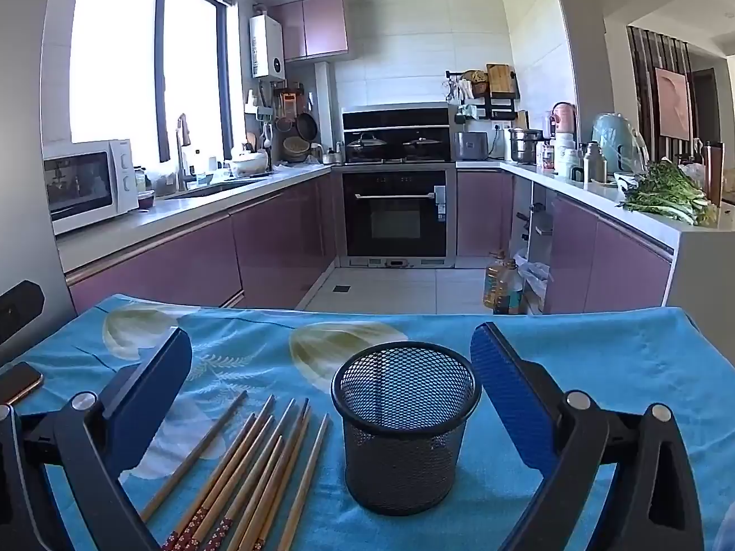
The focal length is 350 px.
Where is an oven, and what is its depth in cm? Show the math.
Position in the image: (400, 211)
Edges: (344, 214), (453, 216)
Apparent span = √((453 − 344)² + (216 − 214)²) = 109 px
Real span ≈ 80.7 cm
Distance from the camera = focal length × real span ÷ apparent span = 350 × 80.7 ÷ 109 = 259.1 cm
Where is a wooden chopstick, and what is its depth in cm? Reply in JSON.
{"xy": [297, 508], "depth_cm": 18.6}
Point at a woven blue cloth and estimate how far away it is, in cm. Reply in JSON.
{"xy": [590, 353], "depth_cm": 29.2}
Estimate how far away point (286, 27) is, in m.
2.575
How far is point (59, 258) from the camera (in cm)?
48.9
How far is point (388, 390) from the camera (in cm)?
22.5
